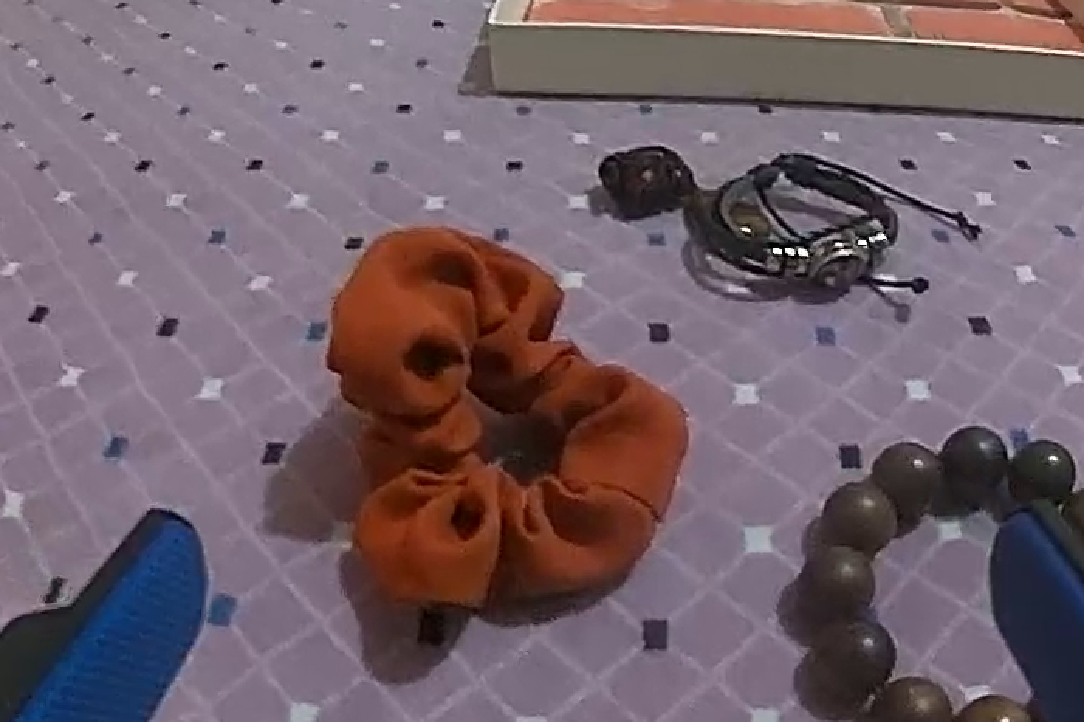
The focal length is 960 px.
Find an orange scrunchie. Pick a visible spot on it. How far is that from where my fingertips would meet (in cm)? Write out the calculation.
Where the fingertips would meet: pixel (588, 478), depth ≈ 13.1 cm
Orange scrunchie: pixel (439, 321), depth ≈ 21.8 cm
Ahead = object depth − fingertip depth = 21.8 − 13.1 = 8.7 cm
Right of the fingertips ≈ -3.5 cm
Down from the fingertips ≈ -1.4 cm
Straight-line distance = √(ahead² + right² + down²) = √(8.7² + (-3.5)² + (-1.4)²) = 9.5 cm
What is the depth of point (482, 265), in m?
0.24
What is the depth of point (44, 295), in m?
0.30
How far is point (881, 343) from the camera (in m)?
0.29
